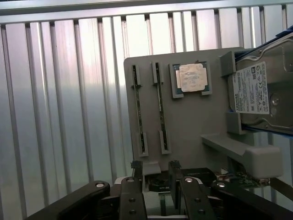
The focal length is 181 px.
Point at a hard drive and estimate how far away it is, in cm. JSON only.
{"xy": [261, 87], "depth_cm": 21.5}
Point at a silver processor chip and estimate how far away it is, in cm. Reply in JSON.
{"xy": [191, 77], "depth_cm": 28.5}
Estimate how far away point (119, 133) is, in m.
0.305
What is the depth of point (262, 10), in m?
0.313
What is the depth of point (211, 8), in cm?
30.5
